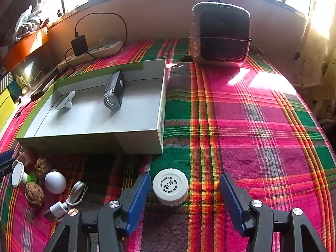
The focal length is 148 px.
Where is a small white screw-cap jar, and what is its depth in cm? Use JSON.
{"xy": [170, 188], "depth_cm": 10.2}
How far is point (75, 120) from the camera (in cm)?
17.4
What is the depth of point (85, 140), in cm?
11.9
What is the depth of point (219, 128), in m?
0.162
